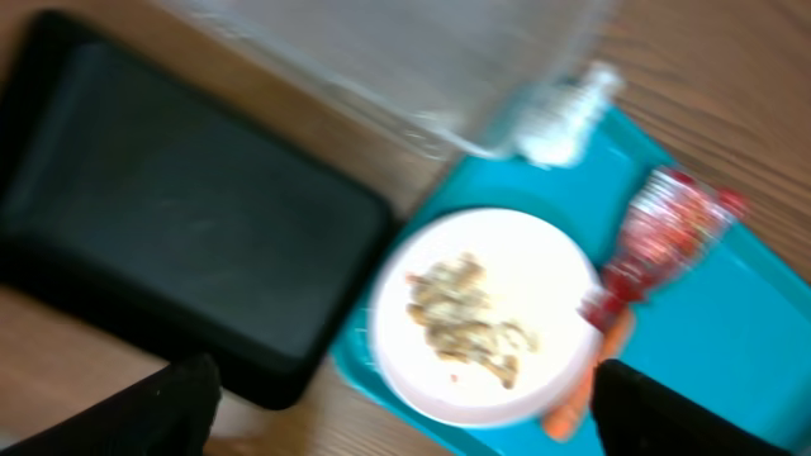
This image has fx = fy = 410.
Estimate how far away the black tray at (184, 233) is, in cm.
30.8
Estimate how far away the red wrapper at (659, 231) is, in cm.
31.3
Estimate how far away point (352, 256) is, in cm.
33.0
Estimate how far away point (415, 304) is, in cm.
33.2
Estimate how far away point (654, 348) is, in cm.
36.7
